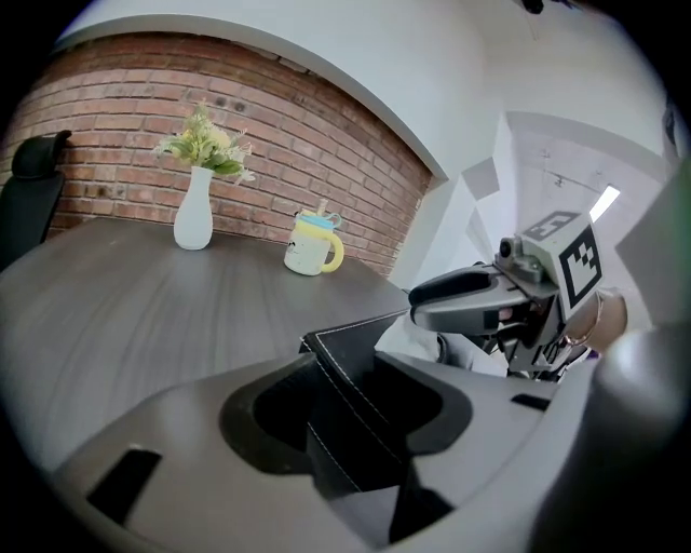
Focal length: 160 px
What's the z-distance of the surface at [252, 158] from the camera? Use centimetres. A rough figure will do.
about 43 cm
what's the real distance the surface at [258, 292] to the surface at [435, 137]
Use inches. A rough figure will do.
about 40 in
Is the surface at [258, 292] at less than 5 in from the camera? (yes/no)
no
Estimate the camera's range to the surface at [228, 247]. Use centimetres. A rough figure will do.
about 41 cm
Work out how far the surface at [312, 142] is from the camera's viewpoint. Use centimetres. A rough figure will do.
about 51 cm
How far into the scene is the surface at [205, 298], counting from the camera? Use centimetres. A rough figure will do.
about 22 cm
